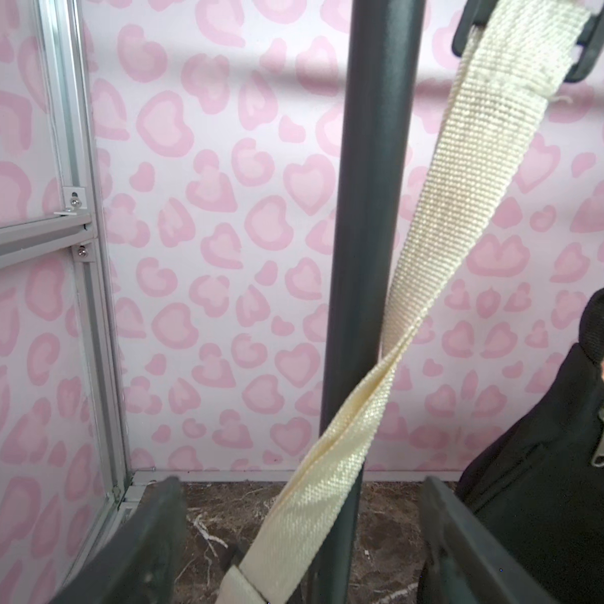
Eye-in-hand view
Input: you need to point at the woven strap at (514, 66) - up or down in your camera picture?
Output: up
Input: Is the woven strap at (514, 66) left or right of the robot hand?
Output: right
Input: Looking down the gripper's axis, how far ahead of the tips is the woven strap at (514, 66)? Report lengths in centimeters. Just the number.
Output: 4.3
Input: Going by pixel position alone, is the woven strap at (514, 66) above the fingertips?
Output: yes
